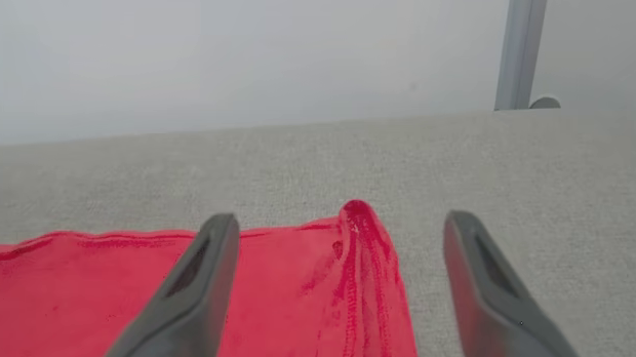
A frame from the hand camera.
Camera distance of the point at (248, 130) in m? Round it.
0.42m.
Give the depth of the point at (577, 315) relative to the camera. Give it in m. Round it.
0.25m.
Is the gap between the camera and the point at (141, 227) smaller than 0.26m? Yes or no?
No.
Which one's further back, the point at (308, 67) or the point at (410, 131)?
The point at (308, 67).
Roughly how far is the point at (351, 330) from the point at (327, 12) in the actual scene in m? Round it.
0.40m.
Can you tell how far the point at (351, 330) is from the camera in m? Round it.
0.25m.
